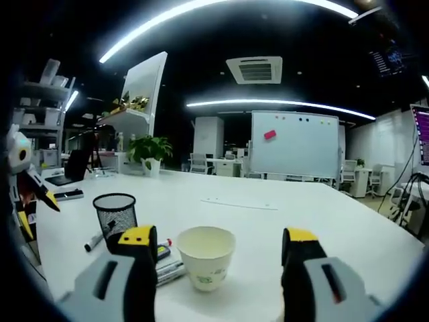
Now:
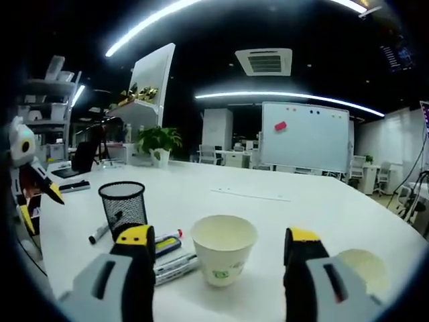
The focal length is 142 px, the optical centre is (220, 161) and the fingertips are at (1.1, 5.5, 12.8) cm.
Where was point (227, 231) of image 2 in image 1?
[209, 241]
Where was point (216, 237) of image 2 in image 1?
[198, 246]
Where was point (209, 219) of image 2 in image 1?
[192, 231]
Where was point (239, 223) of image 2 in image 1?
[220, 234]
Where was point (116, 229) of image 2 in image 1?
[109, 237]
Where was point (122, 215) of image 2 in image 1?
[115, 224]
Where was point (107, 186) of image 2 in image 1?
[100, 197]
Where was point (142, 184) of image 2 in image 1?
[133, 197]
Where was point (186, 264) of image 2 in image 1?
[174, 271]
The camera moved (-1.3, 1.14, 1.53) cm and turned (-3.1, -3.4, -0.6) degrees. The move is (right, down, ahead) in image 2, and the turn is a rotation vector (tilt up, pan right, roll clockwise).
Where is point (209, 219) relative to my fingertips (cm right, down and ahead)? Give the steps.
Same point in image 1: (192, 231)
Lens distortion: small
Without the rotation = (192, 231) rotated by (3.1, 3.4, 0.6) degrees = (201, 221)
Shift in x = 201 − 209 = -8 px, too small to triangulate
Depth by eye ≈ 16.6 cm
Right of the camera ≈ -1.4 cm
Down from the camera ≈ 7.3 cm
From the fingertips = (right, down, depth) − fingertips = (-1.4, 7.3, 16.6) − (1.1, 5.5, 12.8) = (-2.5, 1.8, 3.8) cm
Between the fingers? no
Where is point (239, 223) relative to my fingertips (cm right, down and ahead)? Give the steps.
Same point in image 1: (220, 234)
Lens distortion: too large to triangulate
Depth by eye ≈ 16.4 cm
Right of the camera ≈ 2.3 cm
Down from the camera ≈ 7.7 cm
From the fingertips = (right, down, depth) − fingertips = (2.3, 7.7, 16.4) − (1.1, 5.5, 12.8) = (1.2, 2.2, 3.6) cm
Between the fingers? no
